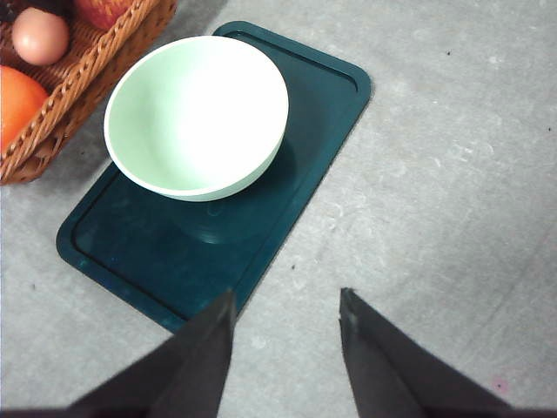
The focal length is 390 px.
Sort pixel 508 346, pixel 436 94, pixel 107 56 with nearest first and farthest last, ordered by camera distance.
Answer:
pixel 508 346, pixel 107 56, pixel 436 94

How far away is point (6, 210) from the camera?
34.0 cm

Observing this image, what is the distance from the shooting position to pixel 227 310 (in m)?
0.109

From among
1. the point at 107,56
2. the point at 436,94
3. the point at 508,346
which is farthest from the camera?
the point at 436,94

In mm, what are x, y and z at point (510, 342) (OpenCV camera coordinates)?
(153, 92, 270)

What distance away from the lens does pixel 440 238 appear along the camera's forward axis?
29.9 cm

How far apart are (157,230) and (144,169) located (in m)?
0.053

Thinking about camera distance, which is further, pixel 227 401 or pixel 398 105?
pixel 398 105

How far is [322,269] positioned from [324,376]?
74 mm

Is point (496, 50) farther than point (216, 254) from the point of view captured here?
Yes

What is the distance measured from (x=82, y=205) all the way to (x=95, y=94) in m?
0.101

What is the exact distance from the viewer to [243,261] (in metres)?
0.302

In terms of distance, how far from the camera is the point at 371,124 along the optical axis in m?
0.339

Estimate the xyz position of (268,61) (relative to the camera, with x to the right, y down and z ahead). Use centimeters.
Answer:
(-1.3, -10.8, 29.1)

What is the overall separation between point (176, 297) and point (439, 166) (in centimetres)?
23.1

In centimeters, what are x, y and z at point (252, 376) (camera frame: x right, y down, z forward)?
(-2.3, 11.8, 27.6)

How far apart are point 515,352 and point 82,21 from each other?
0.477m

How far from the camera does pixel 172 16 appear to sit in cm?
40.2

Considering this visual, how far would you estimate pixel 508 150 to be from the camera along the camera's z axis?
0.320m

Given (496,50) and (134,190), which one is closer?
(134,190)

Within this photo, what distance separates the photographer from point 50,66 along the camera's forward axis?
0.381m

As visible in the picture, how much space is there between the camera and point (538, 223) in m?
0.297

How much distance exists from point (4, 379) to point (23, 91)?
219 millimetres
